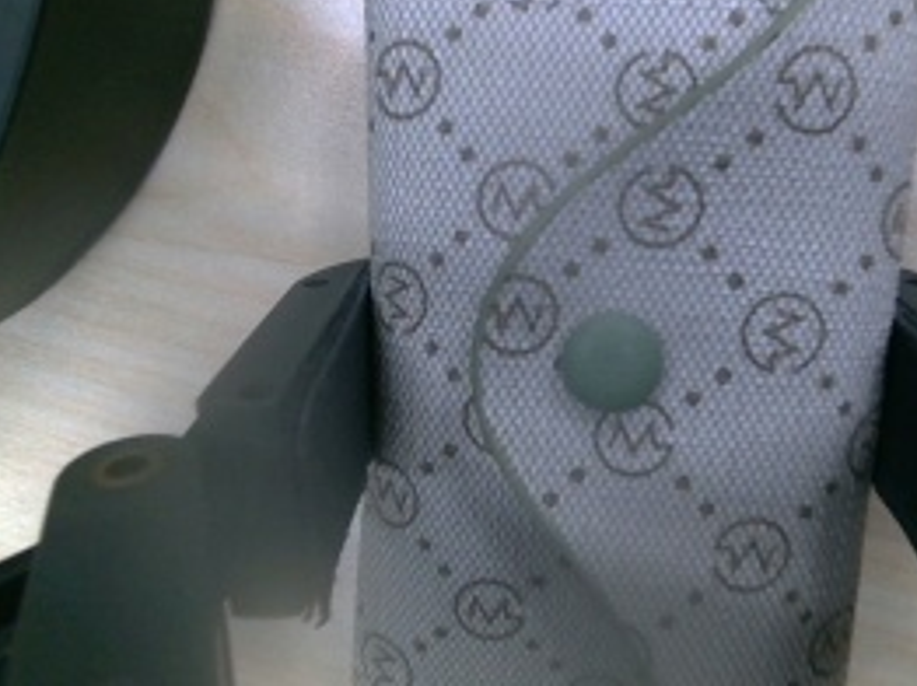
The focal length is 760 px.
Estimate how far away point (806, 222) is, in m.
0.07
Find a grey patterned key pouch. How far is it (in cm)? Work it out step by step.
Pixel: (645, 134)
Edge pixels: (373, 286), (894, 297)
Apparent size = sqrt((894 - 373)**2 + (297 - 286)**2) = 521 px
True size ~ 4.9 cm
Depth = focal length * true size / apparent size = 760 * 4.9 / 521 = 7.1 cm
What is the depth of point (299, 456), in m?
0.07
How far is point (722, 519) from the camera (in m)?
0.07
